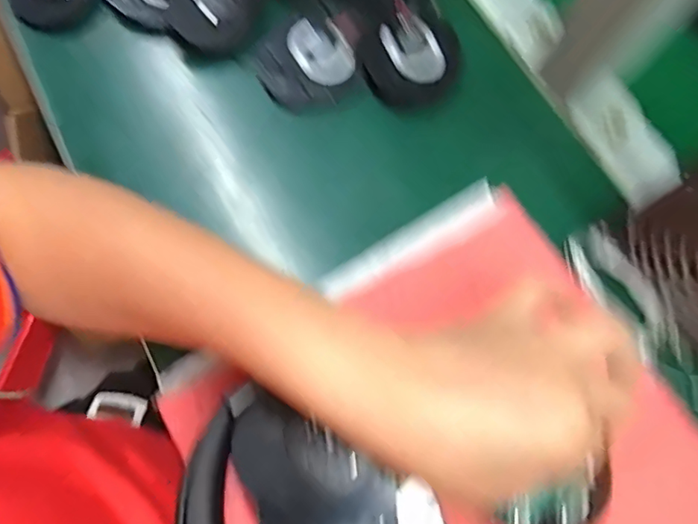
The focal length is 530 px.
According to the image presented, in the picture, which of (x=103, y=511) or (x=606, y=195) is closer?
(x=103, y=511)

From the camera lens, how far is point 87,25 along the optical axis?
1.148 ft

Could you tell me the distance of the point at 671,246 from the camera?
0.29 m

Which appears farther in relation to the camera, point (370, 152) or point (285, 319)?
point (370, 152)

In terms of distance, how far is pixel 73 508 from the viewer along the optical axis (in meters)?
0.23

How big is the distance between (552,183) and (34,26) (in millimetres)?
368

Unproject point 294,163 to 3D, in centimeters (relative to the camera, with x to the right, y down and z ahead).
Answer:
(-4.1, -7.3, 38.8)

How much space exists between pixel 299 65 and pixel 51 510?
0.28 metres

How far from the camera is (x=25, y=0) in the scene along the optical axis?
34.2 cm

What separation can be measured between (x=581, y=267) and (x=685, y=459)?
0.345 ft

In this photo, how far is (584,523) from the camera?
0.26 metres

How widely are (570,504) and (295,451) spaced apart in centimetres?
13.1

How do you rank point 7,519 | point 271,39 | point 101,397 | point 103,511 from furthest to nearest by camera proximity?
1. point 101,397
2. point 271,39
3. point 103,511
4. point 7,519

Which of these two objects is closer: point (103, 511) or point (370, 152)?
point (103, 511)

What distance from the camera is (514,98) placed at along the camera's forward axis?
35.7 centimetres

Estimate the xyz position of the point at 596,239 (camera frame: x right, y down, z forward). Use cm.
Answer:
(14.0, -1.3, 32.2)

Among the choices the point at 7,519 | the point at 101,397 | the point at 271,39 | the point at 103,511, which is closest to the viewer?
the point at 7,519

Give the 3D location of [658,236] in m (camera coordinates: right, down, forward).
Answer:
(0.156, -0.014, 0.292)

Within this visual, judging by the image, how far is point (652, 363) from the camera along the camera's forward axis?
30.2 centimetres

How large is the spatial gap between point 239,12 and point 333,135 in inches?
4.08

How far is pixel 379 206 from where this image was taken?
0.39 meters

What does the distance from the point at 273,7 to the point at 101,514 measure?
318 mm

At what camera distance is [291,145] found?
1.246 feet
